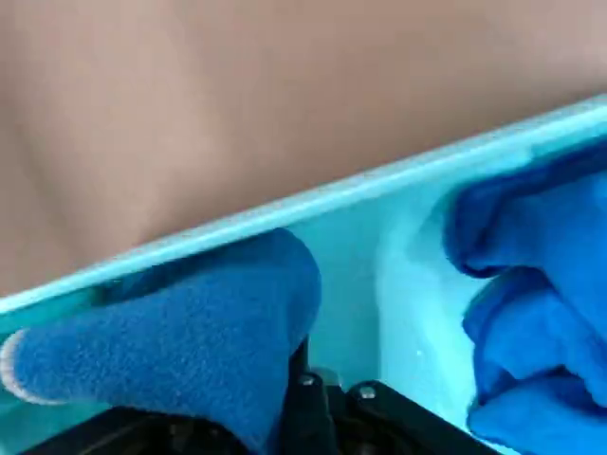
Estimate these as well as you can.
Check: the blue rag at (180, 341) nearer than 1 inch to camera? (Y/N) N
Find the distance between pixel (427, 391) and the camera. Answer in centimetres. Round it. 22 centimetres
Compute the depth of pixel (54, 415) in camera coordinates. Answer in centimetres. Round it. 16 centimetres
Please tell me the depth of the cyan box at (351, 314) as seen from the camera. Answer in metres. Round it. 0.21 metres
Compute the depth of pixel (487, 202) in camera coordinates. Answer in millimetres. 189 millimetres
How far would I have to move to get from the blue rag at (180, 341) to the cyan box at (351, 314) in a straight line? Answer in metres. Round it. 0.14 metres
